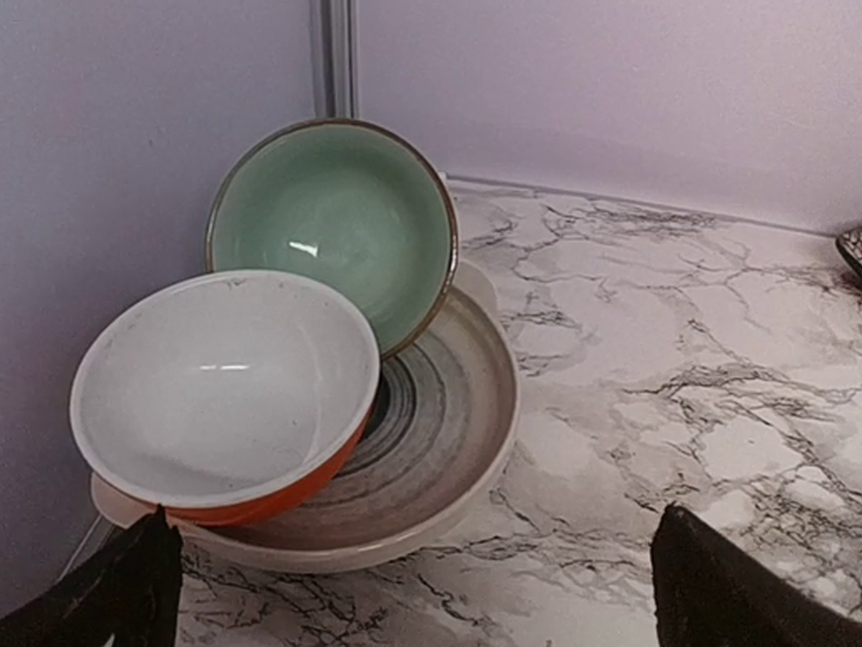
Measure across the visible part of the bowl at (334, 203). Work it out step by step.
Physical span: about 11.7 cm
Edge pixels: (235, 168), (451, 276)
Apparent span = sqrt((451 - 235)^2 + (276 - 168)^2) = 241 px
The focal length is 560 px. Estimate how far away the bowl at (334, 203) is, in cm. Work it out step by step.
Depth = focal length * physical span / apparent span = 560 * 11.7 / 241 = 27.2 cm
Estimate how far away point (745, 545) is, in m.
0.191
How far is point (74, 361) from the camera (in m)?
0.233
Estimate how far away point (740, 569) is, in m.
0.065
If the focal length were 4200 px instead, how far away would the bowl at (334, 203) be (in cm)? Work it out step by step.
Depth = focal length * physical span / apparent span = 4200 * 11.7 / 241 = 203.9 cm
